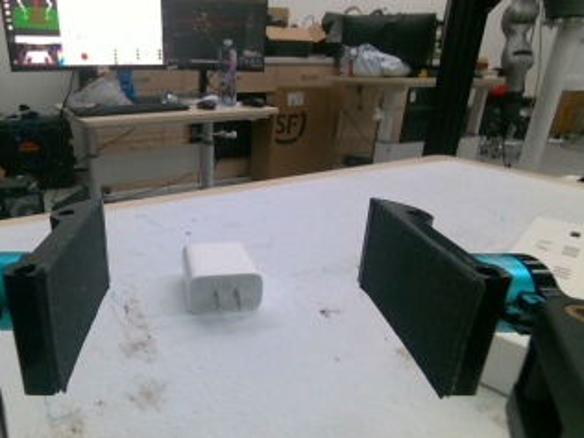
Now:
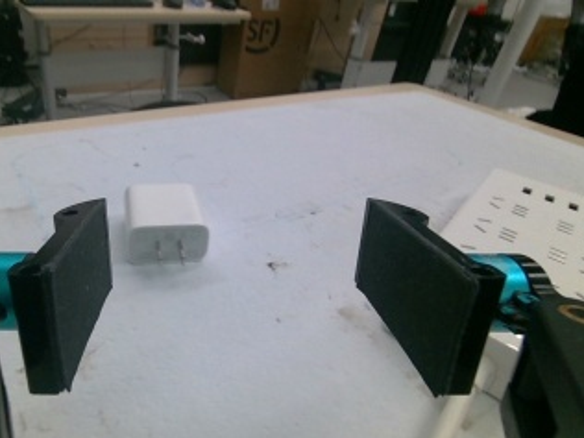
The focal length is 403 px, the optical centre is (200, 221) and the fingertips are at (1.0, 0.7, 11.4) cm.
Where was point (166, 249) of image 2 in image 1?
[224, 298]
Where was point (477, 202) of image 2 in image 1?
[523, 246]
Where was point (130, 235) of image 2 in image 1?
[190, 287]
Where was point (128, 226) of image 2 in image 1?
[187, 279]
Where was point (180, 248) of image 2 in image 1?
[237, 297]
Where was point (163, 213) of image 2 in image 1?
[218, 265]
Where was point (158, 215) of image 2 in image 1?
[213, 267]
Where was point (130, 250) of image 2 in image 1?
[191, 301]
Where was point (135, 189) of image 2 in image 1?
[191, 247]
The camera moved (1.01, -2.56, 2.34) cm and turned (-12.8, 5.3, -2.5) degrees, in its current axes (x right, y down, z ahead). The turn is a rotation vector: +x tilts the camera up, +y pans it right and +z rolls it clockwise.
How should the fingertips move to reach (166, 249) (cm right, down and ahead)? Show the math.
Same point in image 1: (224, 298)
Lens distortion: small
Corrected for the turn = (224, 298) rotated by (12.8, -5.3, 2.5) degrees = (185, 207)
Parallax in y = 207 - 249 = -42 px
Pixels from centre = 207 - 221 = -14 px
Depth = (focal length * move down - pixels from centre * move ahead) / parallax = (403 * (-2.56) - (-14) * 2.34) / (-42) = (-1031.68 - (-32.76)) / (-42) = -998.92 / (-42) = 23.8 cm
Right of the camera = (x - centre x) * depth / focal length = (166 - 200) * 23.8 / 403 = -2.0 cm
Down from the camera = (y - centre y) * depth / focal length = (249 - 221) * 23.8 / 403 = 1.7 cm
From the fingertips = (right, down, depth) - fingertips = (-2.0, 1.7, 23.8) - (1.0, 0.7, 11.4) = (-3.0, 1.0, 12.4) cm
If I closed now, would that point be between the fingertips? no
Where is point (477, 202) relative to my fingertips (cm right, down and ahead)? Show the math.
Same point in image 1: (523, 246)
Lens distortion: small
Corrected for the turn = (523, 246) rotated by (12.8, -5.3, 2.5) degrees = (468, 169)
Parallax in y = 169 - 202 = -33 px
Pixels from centre = 169 - 221 = -52 px
Depth = (focal length * move down - pixels from centre * move ahead) / parallax = (403 * (-2.56) - (-52) * 2.34) / (-33) = (-1031.68 - (-121.68)) / (-33) = -910 / (-33) = 27.6 cm
Right of the camera ~ 19.3 cm
Down from the camera ~ -1.3 cm
From the fingertips = (right, down, depth) - fingertips = (19.3, -1.3, 27.6) - (1.0, 0.7, 11.4) = (18.3, -2.0, 16.2) cm
If I closed now, would that point be between the fingertips? no
